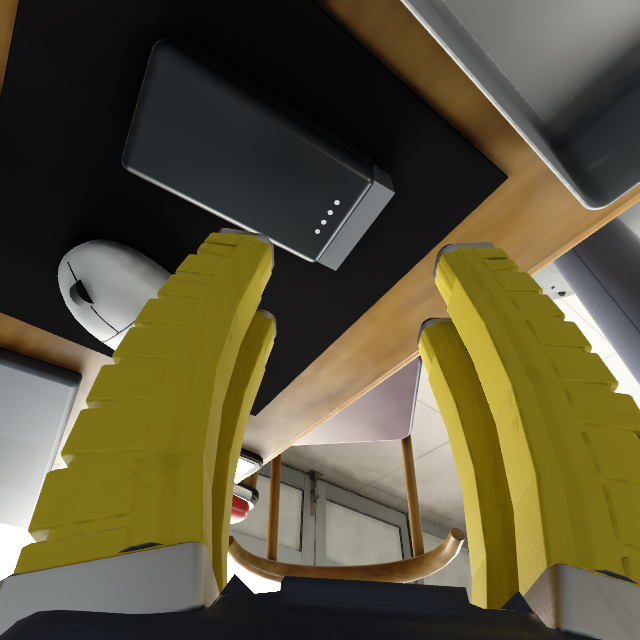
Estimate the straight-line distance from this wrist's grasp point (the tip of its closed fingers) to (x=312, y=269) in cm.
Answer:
11.2

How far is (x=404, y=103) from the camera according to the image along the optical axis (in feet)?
0.632

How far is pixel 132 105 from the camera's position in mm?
194

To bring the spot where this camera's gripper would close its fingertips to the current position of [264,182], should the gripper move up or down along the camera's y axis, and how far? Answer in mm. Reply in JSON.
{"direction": "up", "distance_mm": 56}

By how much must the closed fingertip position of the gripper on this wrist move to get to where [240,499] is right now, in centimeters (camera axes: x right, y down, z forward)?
(-8.0, 16.3, 21.8)

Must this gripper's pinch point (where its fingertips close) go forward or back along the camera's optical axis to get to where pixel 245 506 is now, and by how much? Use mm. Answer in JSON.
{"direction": "forward", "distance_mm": 218}

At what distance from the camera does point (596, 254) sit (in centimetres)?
80.1

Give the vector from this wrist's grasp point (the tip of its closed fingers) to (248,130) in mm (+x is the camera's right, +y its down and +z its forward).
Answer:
(-41, -73, 30)

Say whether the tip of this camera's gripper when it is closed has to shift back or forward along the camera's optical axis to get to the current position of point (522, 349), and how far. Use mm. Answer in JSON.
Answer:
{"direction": "back", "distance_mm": 52}

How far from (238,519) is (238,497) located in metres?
0.020

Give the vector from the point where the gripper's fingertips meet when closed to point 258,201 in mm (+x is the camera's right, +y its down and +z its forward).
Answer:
(-40, -49, 51)

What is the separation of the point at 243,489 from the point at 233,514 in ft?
0.081

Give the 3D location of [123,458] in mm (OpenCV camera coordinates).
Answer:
(-32, 22, 68)

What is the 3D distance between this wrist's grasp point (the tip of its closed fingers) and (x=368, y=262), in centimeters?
11.0

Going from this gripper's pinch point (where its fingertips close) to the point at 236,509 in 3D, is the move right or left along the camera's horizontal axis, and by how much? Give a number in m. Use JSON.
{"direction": "left", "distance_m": 0.082}

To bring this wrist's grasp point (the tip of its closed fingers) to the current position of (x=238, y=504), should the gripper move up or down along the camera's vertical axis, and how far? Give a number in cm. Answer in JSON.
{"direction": "down", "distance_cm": 16.5}

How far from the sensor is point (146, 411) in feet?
0.246

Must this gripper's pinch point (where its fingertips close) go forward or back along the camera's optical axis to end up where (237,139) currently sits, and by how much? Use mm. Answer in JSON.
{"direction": "forward", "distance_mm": 33}

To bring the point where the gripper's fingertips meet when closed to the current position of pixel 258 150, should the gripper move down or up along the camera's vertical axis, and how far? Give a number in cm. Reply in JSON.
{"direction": "up", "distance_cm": 6.7}
